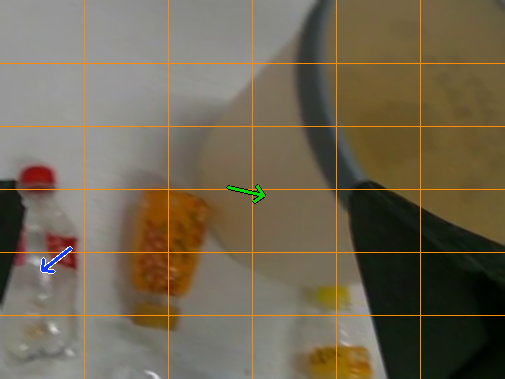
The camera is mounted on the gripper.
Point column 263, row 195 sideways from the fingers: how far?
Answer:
5.2 centimetres right
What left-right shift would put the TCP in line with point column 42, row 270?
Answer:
11.8 centimetres left
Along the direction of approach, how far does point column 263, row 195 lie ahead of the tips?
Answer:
15.0 centimetres
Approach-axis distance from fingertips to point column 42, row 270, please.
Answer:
9.7 centimetres
